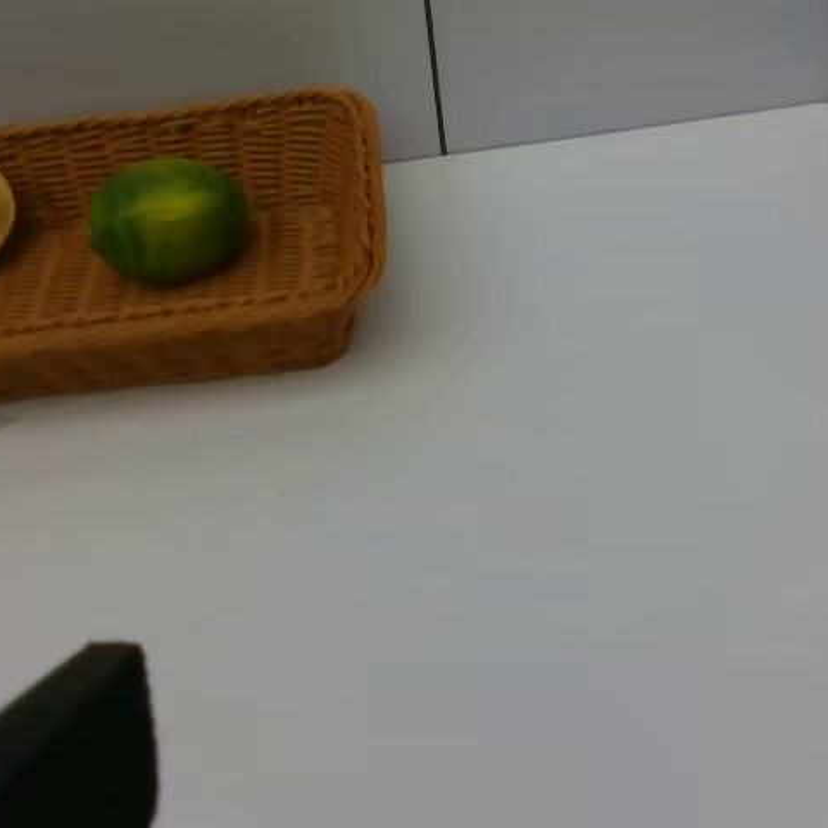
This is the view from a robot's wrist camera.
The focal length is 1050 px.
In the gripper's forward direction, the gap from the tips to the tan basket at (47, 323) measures 38.1cm.
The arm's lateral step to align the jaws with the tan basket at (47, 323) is 19.4cm to the left.
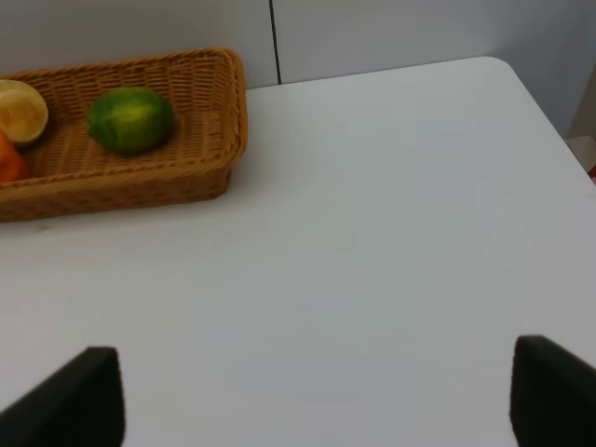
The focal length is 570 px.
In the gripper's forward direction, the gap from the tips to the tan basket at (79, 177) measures 37.9cm.
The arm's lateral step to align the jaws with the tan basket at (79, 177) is 18.2cm to the left.
